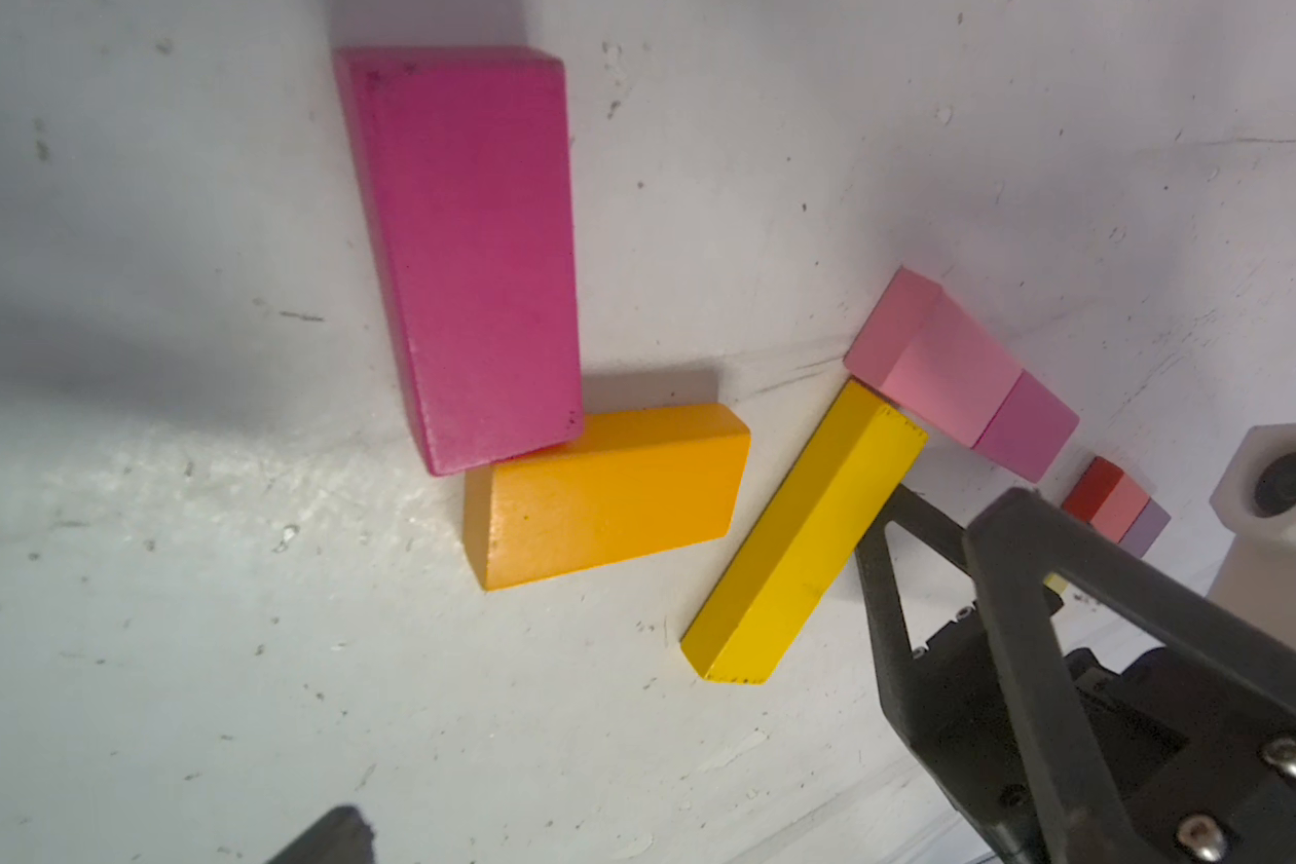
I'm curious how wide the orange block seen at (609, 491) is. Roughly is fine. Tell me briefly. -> I'd put it at 32mm.
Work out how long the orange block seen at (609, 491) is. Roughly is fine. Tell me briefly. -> around 63mm
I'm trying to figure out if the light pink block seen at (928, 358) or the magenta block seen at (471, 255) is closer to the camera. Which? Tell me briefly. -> The magenta block is closest.
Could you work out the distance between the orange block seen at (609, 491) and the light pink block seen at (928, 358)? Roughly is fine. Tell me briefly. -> ~93mm
